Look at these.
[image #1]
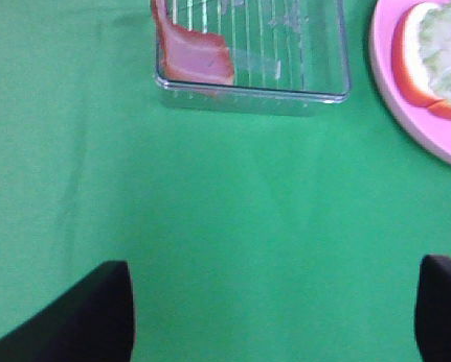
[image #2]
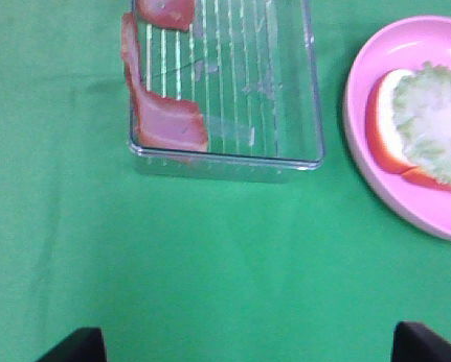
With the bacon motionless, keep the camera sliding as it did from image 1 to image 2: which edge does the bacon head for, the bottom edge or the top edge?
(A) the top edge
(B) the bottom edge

B

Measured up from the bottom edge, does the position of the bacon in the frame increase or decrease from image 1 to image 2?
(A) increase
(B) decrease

B

